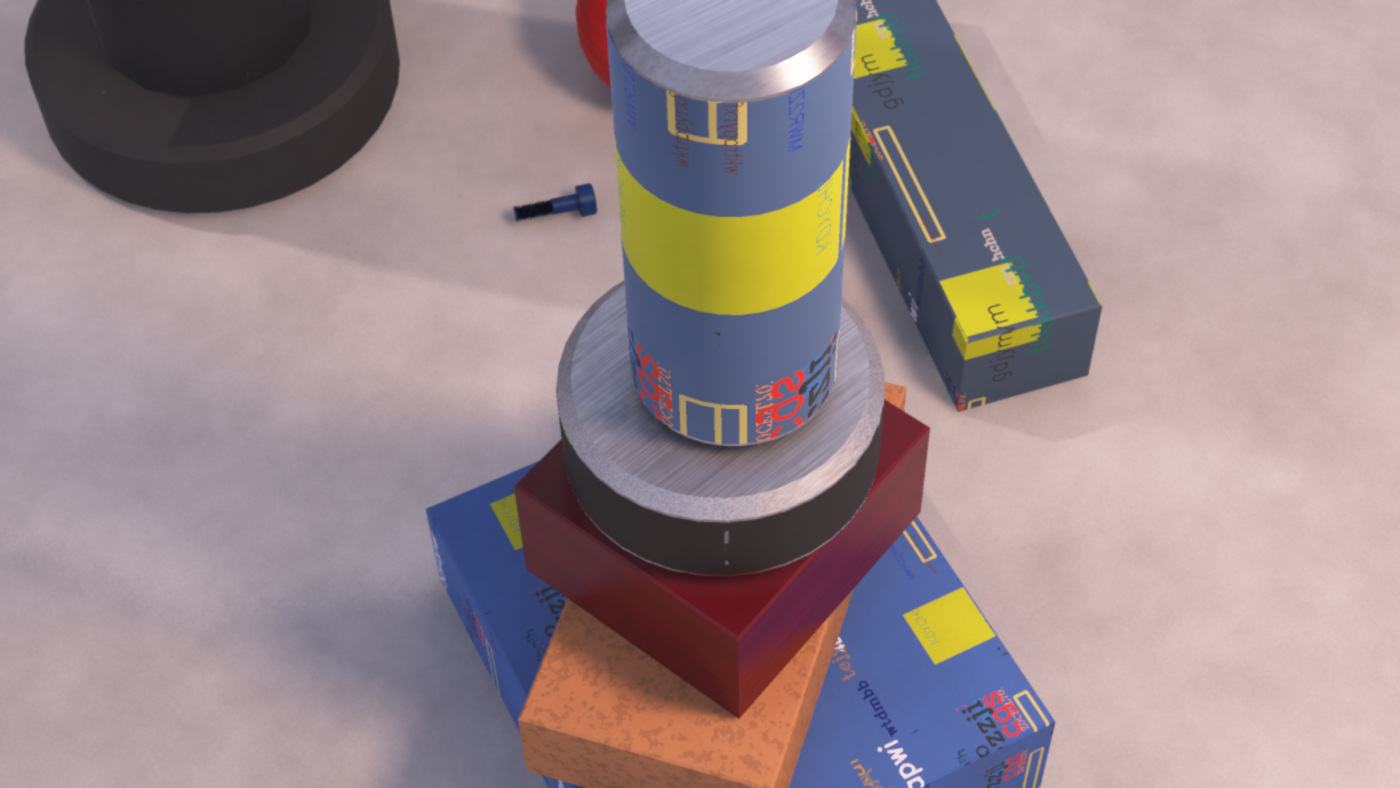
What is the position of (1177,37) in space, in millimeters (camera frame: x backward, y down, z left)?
(-871, -135, -181)

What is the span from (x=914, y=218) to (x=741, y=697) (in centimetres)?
21.9

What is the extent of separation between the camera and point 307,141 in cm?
81.3

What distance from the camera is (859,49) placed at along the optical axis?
815mm

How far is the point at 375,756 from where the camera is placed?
0.701m

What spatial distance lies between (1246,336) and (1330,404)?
0.038 m

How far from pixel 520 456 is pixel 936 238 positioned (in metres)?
0.156

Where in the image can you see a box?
(961, 214)

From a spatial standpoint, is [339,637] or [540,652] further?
[339,637]

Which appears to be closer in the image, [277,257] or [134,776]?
[134,776]

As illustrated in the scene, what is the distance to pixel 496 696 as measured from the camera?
0.712m

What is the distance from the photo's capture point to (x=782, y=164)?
49.0 cm

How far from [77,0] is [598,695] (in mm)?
372

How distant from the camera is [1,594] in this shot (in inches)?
29.00

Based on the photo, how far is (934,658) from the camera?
2.193 ft

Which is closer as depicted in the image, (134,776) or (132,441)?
(134,776)

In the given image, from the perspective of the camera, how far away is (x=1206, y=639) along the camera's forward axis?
2.362ft

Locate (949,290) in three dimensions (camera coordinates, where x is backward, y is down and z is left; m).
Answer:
(-0.751, -0.034, -0.082)
